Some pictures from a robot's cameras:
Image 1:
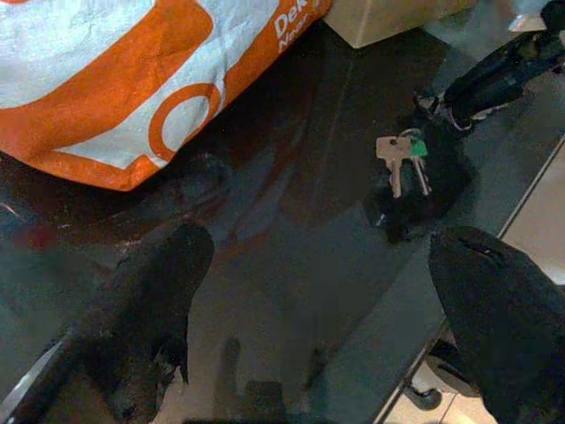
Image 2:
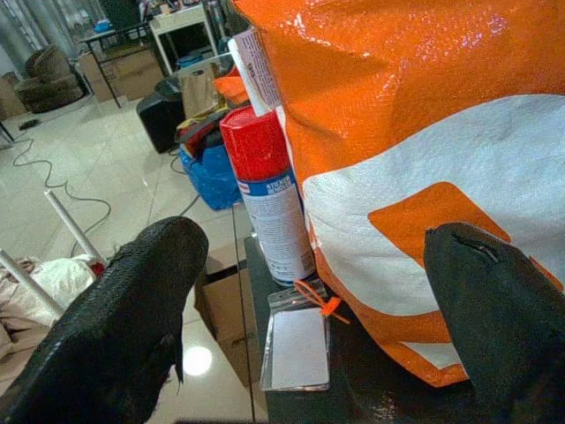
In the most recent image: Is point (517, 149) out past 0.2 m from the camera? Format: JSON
{"result": false}

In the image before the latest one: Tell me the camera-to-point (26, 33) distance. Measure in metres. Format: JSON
{"result_m": 0.147}

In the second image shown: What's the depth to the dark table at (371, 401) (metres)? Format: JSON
{"result_m": 0.294}

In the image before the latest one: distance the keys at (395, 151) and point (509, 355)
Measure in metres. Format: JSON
{"result_m": 0.218}

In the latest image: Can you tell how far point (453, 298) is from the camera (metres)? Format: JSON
{"result_m": 0.089}

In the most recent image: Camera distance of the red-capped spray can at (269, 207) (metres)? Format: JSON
{"result_m": 0.308}

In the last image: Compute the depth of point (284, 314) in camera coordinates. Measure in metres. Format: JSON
{"result_m": 0.380}

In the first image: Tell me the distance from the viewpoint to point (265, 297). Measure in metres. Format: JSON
{"result_m": 0.230}

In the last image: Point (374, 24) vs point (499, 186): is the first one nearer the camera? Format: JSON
{"result": true}

